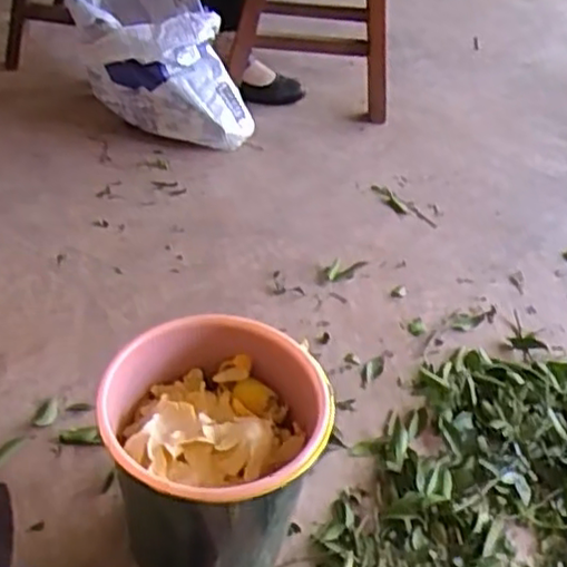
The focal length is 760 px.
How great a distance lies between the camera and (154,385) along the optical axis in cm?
82.1

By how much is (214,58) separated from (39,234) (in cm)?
44.5

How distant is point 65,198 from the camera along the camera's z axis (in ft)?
4.35

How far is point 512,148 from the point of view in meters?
1.63

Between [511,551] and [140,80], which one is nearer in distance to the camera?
[511,551]

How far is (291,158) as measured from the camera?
1495 millimetres

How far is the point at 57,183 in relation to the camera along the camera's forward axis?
52.68 inches

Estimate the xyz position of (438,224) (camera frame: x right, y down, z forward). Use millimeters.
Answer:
(284, -109, 1387)

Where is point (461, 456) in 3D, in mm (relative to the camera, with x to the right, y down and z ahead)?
(235, 228, 1003)

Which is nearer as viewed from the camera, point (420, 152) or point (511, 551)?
point (511, 551)

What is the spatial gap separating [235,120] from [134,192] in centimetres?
25.3

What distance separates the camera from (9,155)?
1385mm

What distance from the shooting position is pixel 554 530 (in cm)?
92.2

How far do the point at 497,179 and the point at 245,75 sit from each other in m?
0.58

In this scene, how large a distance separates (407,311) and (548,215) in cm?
44.2

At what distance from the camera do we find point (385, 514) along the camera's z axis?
3.007 ft

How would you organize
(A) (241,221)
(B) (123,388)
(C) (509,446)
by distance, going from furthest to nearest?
(A) (241,221)
(C) (509,446)
(B) (123,388)

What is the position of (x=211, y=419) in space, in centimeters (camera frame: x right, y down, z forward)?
(-7.4, 13.8, 77.5)

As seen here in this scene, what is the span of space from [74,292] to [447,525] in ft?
2.09

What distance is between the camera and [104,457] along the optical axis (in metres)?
0.94

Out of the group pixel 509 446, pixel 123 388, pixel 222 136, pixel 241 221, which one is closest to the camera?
pixel 123 388

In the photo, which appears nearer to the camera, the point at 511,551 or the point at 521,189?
the point at 511,551

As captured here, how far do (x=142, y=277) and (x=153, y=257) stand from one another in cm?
5.4
